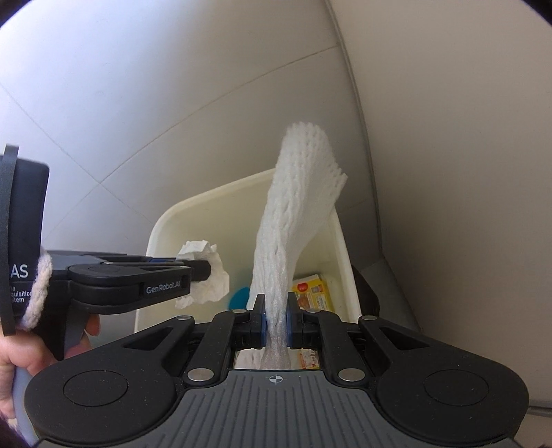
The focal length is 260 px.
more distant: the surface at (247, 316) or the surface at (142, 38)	The surface at (142, 38).
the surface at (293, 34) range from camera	0.27 meters.
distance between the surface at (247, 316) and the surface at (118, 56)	0.38 meters.
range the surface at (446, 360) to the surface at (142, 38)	0.42 meters.
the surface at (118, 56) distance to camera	0.24 meters.
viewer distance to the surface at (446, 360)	0.05 meters.
